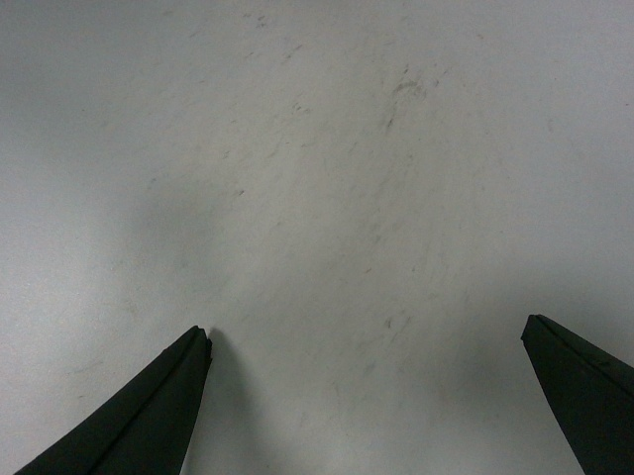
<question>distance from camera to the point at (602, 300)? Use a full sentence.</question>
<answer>The depth of the point at (602, 300) is 12.1 centimeters.</answer>
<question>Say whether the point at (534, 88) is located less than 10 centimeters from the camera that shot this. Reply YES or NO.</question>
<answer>NO</answer>
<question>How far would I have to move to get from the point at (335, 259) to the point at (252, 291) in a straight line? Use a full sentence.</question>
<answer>The distance separating the point at (335, 259) and the point at (252, 291) is roughly 2.5 centimeters.</answer>
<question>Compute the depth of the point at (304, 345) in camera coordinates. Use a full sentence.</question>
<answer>The point at (304, 345) lies at roughly 10.6 centimeters from the camera.</answer>
